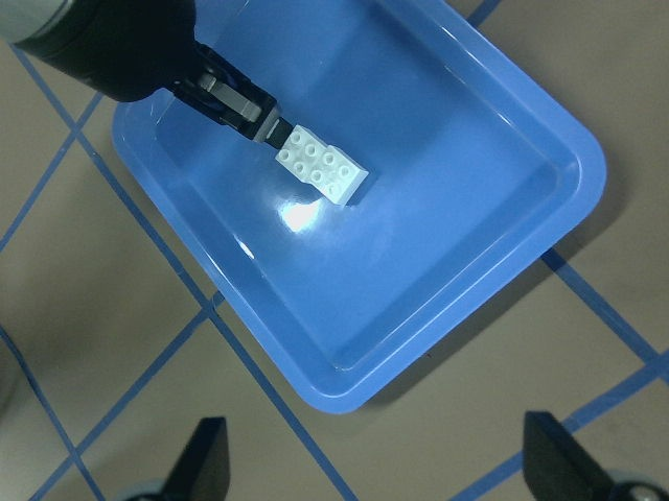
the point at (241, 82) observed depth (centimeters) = 29.6
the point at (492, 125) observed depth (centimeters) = 33.3
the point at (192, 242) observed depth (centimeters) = 40.5
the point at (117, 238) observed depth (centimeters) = 48.1
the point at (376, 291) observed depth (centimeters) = 37.2
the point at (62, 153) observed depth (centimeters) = 50.9
